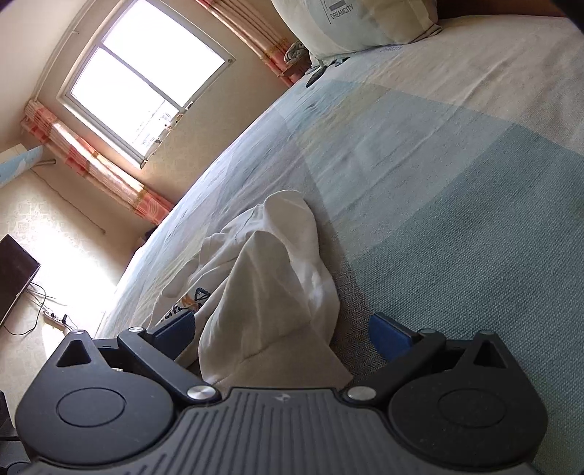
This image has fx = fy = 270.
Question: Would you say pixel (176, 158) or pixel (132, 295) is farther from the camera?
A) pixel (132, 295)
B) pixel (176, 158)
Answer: B

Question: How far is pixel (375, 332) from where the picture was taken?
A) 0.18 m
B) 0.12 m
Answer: B

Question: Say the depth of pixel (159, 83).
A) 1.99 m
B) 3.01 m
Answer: A

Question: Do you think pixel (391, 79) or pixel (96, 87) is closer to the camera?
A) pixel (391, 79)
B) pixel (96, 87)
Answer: A

